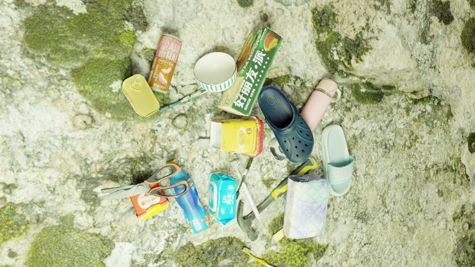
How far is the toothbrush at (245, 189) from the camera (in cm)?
101.2
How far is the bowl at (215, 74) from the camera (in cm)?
92.8
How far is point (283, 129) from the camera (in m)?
0.942
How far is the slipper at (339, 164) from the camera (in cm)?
113.1
